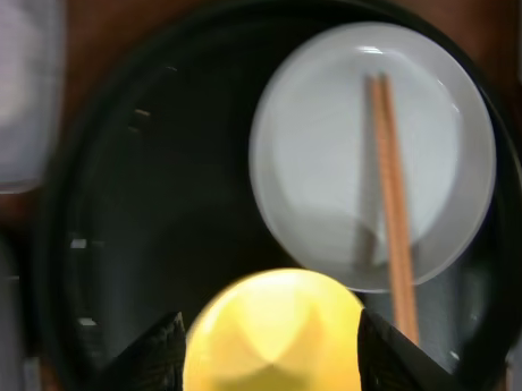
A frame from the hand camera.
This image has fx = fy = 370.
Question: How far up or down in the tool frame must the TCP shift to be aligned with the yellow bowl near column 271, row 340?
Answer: Go 5.2in down.

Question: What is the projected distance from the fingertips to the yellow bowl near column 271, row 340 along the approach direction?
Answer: About 4.7in, forward only.

